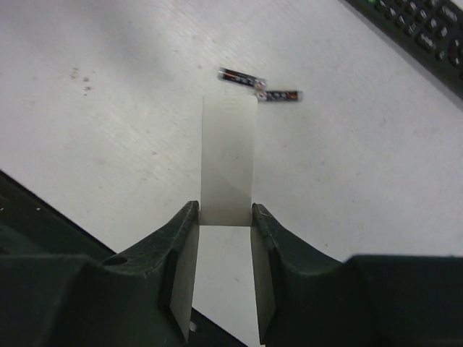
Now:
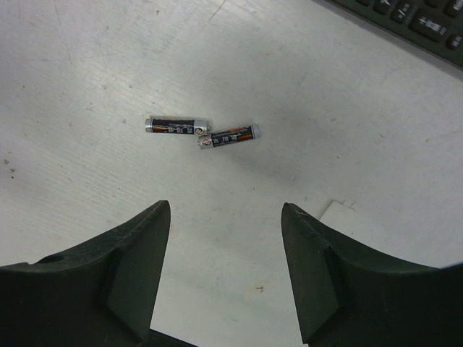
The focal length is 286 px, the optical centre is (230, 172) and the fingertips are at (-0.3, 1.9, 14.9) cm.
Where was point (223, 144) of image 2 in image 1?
[274, 100]
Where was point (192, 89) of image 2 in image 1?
[259, 54]
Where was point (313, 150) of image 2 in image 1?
[336, 121]
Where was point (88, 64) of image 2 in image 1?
[187, 17]
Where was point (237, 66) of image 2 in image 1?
[294, 45]
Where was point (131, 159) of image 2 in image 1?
[195, 99]
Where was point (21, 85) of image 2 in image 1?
[129, 21]
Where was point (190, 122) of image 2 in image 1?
[252, 77]
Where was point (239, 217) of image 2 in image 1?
[268, 170]
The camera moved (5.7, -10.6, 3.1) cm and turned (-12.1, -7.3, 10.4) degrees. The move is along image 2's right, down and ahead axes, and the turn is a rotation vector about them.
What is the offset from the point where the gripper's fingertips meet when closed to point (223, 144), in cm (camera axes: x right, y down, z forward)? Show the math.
Same point in image 1: (274, 100)
Lens distortion: small
Without the rotation = (274, 100) rotated by (12.1, 7.3, -10.4) degrees = (296, 17)
Parallax in y = 17 - 144 = -127 px
Pixels from centre = 17 - 172 = -155 px
Depth = (focal length * move down - pixels from centre * move ahead) / parallax = (286 * (-10.6) - (-155) * 3.1) / (-127) = (-3031.6 - (-480.5)) / (-127) = -2551.1 / (-127) = 20.1 cm
Right of the camera = (x - centre x) * depth / focal length = (223 - 230) * 20.1 / 286 = -0.5 cm
Down from the camera = (y - centre y) * depth / focal length = (144 - 172) * 20.1 / 286 = -2.0 cm
From the fingertips = (right, down, depth) - fingertips = (-0.5, -2.0, 20.1) - (-0.3, 1.9, 14.9) = (-0.2, -3.9, 5.2) cm
Between the fingers? no
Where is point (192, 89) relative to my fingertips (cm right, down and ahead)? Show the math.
Same point in image 1: (259, 54)
Lens distortion: small
Without the rotation = (259, 54) rotated by (12.1, 7.3, -10.4) degrees = (271, -35)
Parallax in y = -35 - 89 = -124 px
Pixels from centre = -35 - 172 = -207 px
Depth = (focal length * move down - pixels from centre * move ahead) / parallax = (286 * (-10.6) - (-207) * 3.1) / (-124) = (-3031.6 - (-641.7)) / (-124) = -2389.9 / (-124) = 19.3 cm
Right of the camera = (x - centre x) * depth / focal length = (192 - 230) * 19.3 / 286 = -2.6 cm
Down from the camera = (y - centre y) * depth / focal length = (89 - 172) * 19.3 / 286 = -5.6 cm
From the fingertips = (right, down, depth) - fingertips = (-2.6, -5.6, 19.3) - (-0.3, 1.9, 14.9) = (-2.3, -7.5, 4.4) cm
Between the fingers? no
